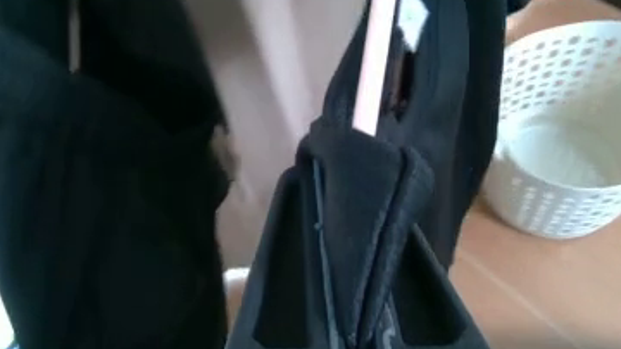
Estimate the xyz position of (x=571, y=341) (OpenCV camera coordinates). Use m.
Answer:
(0.547, 0.350, 1.158)

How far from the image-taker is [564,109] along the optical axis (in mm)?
1339

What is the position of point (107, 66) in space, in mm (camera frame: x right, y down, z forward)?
(-155, -82, 422)

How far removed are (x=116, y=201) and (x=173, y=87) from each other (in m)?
0.13

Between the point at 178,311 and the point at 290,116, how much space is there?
68.5 cm

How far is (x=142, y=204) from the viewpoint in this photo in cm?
34.1

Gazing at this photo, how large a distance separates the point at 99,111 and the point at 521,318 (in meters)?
1.12

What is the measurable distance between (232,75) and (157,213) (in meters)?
0.52

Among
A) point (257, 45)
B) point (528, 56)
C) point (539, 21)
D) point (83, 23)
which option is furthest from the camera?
point (539, 21)

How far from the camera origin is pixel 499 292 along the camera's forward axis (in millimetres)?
1237

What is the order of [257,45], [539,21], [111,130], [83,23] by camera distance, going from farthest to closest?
[539,21] → [257,45] → [83,23] → [111,130]

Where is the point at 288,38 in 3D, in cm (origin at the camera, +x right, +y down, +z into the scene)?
(-3.5, -21.4, 88.9)

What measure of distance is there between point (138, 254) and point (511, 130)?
1.21 meters

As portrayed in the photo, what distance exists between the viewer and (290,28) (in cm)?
87.5

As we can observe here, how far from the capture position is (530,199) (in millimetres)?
1098

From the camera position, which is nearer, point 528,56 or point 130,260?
point 130,260

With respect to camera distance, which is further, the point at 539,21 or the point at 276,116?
the point at 539,21

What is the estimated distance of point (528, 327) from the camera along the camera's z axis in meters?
1.19

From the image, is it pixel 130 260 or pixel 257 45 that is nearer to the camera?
pixel 130 260

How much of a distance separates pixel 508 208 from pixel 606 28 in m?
0.41

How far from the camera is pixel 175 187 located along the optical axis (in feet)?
1.21

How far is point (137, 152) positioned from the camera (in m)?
0.33

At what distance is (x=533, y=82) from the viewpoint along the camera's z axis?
1265 millimetres
